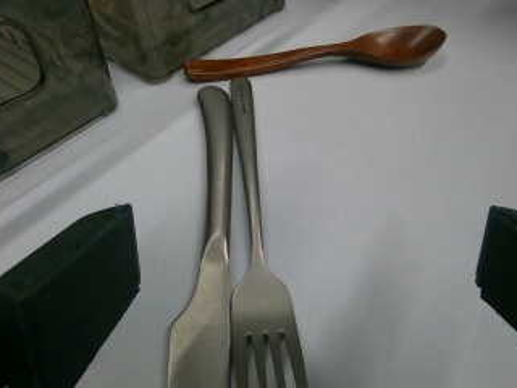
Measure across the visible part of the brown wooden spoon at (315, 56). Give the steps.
True span ~ 17.6 cm
Opposite edges: (187, 73), (443, 41)
Span in the image = sqrt((443 - 187)**2 + (73 - 41)**2) = 258 px
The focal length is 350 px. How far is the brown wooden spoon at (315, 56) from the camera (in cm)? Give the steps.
Depth = focal length * true span / span in the image = 350 * 17.6 / 258 = 23.9 cm
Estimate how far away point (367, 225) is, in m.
0.162
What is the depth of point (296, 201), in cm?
16.8
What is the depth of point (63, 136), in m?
0.179
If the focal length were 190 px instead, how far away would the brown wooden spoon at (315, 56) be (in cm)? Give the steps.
Depth = focal length * true span / span in the image = 190 * 17.6 / 258 = 13.0 cm
